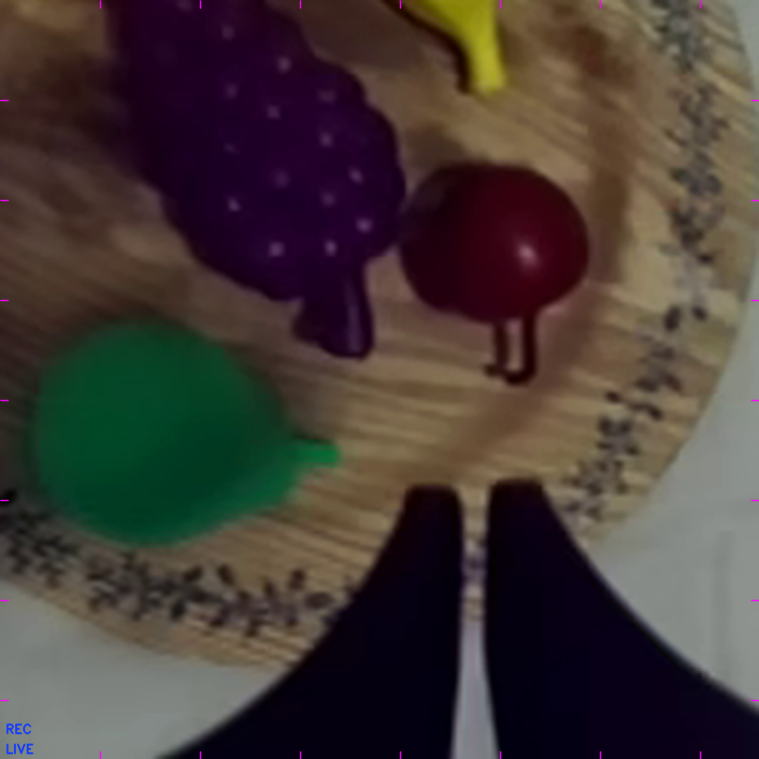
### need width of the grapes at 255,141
65 mm

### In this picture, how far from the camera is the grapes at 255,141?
307 mm

